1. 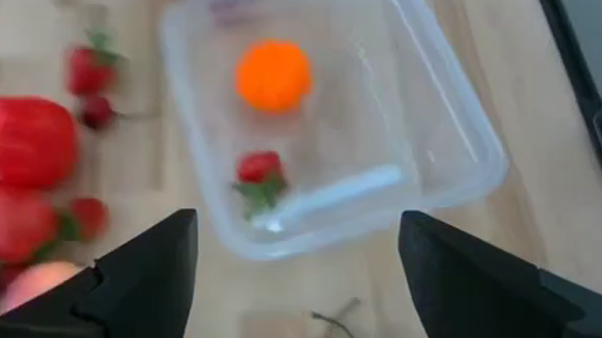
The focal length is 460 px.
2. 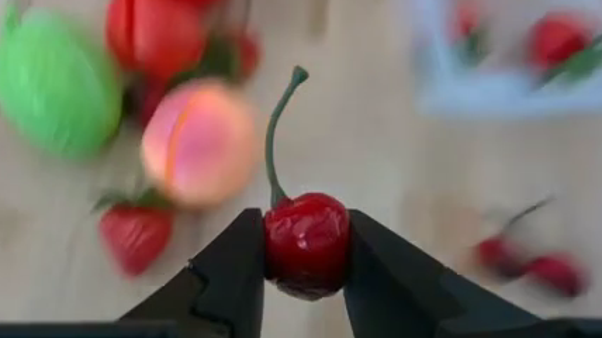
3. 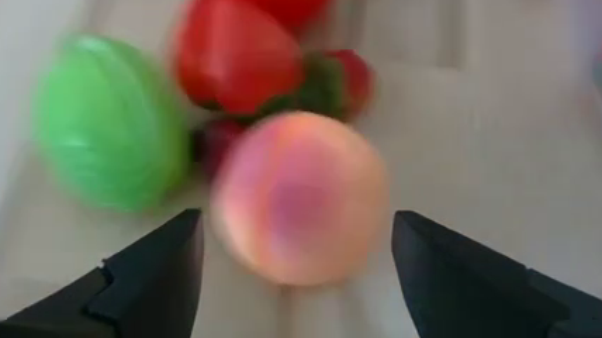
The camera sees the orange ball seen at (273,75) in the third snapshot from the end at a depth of 30 cm.
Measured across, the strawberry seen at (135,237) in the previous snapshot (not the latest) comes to 3 cm.
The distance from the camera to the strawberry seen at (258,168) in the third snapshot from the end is 28 cm.
